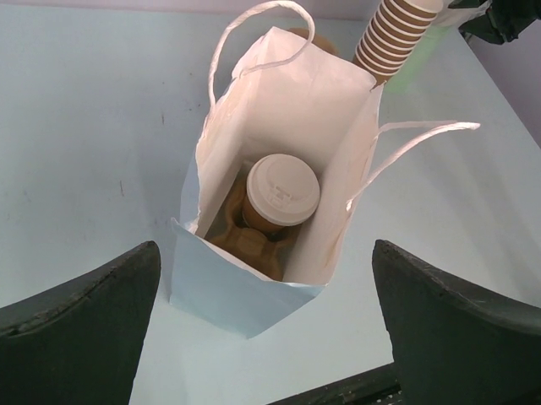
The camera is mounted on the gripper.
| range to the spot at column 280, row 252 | 469 mm |
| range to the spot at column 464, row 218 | 640 mm |
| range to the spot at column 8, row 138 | 502 mm |
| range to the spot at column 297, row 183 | 430 mm |
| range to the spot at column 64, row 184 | 492 mm |
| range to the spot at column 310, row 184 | 435 mm |
